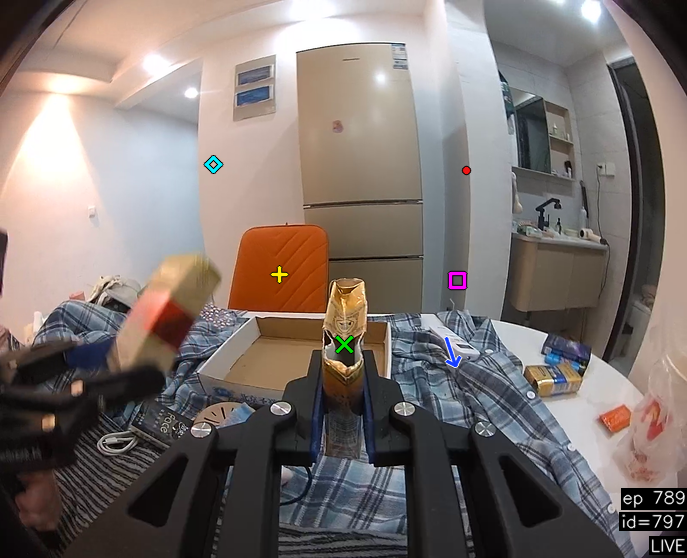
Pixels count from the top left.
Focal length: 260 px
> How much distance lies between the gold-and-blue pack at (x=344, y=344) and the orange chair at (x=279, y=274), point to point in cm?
Close to 71.2 cm.
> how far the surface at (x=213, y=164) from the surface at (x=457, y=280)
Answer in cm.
Somewhere around 179.0 cm.
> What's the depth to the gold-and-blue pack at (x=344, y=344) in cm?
It's about 9.4 cm away.
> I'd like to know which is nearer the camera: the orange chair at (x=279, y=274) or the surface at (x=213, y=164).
The nearer one is the orange chair at (x=279, y=274).
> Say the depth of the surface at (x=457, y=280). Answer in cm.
Approximately 137.0 cm.
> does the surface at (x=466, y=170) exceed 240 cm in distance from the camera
No.
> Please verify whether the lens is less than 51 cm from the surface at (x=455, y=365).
Yes.
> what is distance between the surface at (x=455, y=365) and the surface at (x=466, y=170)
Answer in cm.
Close to 112.4 cm.
